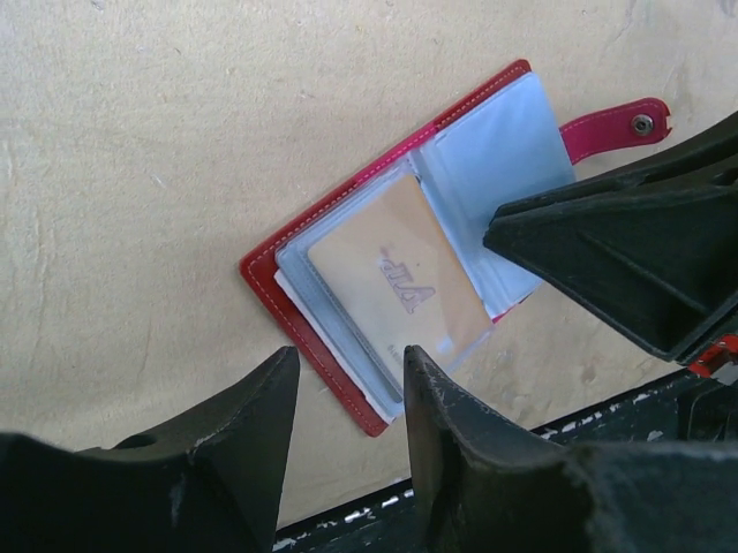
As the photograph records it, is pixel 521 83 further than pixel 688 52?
No

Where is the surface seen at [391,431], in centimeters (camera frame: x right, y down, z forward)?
(0.8, 7.4, 21.8)

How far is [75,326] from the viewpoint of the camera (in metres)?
0.149

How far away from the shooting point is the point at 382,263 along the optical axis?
7.17 inches

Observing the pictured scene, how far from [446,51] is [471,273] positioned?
0.096m

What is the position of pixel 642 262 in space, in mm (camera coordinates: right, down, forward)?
(94, -6, 157)

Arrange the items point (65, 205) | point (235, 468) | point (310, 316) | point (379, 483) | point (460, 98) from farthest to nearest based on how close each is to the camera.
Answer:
1. point (379, 483)
2. point (460, 98)
3. point (310, 316)
4. point (65, 205)
5. point (235, 468)

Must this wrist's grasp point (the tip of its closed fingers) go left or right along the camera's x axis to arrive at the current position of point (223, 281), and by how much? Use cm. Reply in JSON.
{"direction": "left", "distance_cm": 4.8}

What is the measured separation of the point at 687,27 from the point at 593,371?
20.7cm

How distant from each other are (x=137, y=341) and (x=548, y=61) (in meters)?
0.218

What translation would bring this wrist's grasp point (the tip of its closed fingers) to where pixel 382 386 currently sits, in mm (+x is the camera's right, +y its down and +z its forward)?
(11, 22, 49)

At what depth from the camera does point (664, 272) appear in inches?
6.07

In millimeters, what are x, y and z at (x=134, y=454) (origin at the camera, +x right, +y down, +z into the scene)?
(-33, 24, 61)

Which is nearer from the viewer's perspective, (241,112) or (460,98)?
(241,112)

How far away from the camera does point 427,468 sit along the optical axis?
0.090 meters

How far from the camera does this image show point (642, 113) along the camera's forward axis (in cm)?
19.5

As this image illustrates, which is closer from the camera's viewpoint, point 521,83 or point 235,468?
point 235,468

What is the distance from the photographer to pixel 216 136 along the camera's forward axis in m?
0.156

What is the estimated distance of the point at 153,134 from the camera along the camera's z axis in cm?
14.7

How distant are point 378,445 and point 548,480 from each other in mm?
188

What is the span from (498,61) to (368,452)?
0.191 meters

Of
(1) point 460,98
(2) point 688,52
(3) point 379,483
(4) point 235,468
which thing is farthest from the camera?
(2) point 688,52

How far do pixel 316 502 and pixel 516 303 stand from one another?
136 millimetres

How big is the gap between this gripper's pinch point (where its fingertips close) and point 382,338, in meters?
0.043

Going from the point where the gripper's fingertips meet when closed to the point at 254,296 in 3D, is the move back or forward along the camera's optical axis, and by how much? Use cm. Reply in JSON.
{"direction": "forward", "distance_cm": 2.6}

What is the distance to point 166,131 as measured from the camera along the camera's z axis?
5.86 inches

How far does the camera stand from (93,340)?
0.499ft
